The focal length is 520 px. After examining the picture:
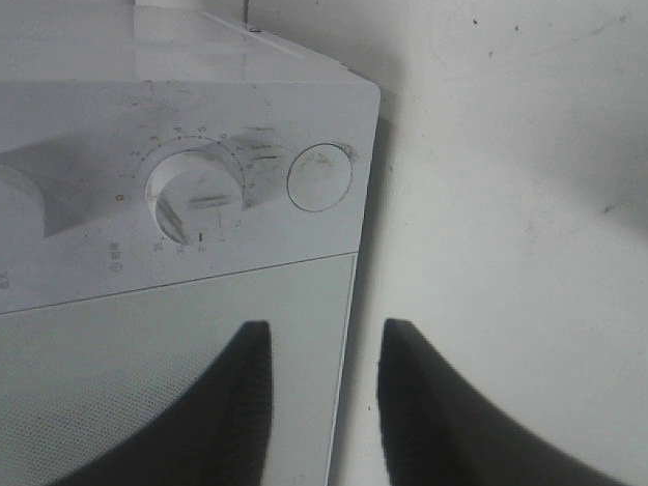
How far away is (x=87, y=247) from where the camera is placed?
8.44 inches

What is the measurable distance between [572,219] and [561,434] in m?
0.082

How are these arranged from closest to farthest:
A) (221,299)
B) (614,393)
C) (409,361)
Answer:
(409,361) → (614,393) → (221,299)

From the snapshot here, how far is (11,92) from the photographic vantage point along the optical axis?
17.8 cm

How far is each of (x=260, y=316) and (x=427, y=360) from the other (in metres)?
0.184

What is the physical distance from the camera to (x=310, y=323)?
0.960 ft

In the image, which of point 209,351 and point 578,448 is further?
point 209,351

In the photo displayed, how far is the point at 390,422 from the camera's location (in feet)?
0.346

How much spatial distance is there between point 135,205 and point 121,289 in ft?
0.132

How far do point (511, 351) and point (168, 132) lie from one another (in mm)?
166

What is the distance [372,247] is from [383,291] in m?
0.027

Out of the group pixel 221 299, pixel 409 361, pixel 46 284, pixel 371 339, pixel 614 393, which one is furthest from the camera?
pixel 371 339

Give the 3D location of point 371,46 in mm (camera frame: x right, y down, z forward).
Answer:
(26, -109, 283)

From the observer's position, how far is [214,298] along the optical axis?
0.835 feet

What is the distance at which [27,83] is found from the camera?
179 millimetres

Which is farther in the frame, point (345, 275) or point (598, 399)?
point (345, 275)

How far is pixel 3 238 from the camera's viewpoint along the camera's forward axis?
18.2 centimetres

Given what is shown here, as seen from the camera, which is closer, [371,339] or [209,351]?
[209,351]

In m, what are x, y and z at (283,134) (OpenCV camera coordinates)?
(-0.018, -0.049, 0.231)

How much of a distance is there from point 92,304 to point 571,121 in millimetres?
203

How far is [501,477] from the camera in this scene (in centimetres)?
6.3

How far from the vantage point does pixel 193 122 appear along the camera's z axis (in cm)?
21.1

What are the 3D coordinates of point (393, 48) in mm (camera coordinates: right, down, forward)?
(36, -101, 265)
